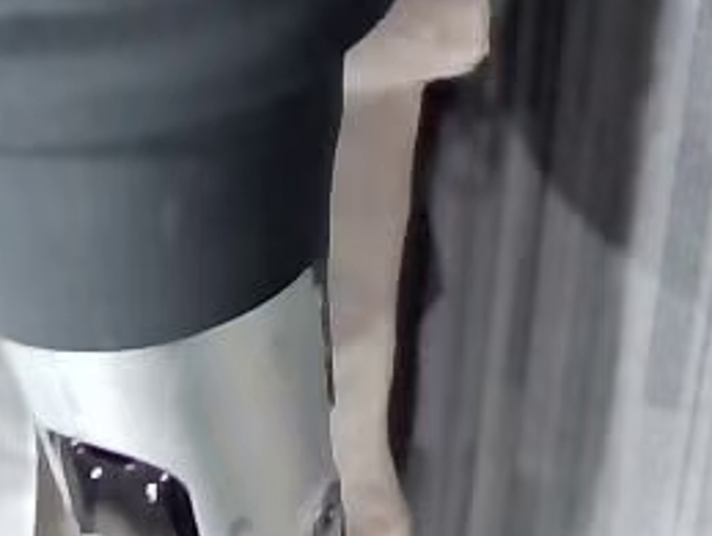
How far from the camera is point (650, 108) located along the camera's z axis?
1.989 feet

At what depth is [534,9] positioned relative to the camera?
632mm

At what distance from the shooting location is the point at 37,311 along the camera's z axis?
6.6 cm

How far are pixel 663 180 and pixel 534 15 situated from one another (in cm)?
16.6

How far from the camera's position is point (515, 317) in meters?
0.719

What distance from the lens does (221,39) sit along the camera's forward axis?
0.180ft

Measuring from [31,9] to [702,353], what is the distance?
65.8 cm

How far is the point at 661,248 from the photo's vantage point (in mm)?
631

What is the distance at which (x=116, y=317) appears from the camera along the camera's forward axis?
65mm

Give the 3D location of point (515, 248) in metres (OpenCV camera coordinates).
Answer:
(0.137, -0.017, 0.701)

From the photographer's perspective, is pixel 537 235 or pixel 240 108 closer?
pixel 240 108

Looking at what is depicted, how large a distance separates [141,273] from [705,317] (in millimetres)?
635

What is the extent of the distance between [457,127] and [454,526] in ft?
1.239

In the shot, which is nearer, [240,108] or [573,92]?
[240,108]

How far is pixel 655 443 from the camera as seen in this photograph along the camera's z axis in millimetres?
679

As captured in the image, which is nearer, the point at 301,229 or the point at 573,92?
the point at 301,229

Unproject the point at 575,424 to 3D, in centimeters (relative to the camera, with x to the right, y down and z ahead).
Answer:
(18.9, 13.2, 71.4)

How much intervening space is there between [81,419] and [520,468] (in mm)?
726

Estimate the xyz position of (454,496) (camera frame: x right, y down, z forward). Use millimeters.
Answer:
(96, 210, 803)

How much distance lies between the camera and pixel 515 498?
76.8cm
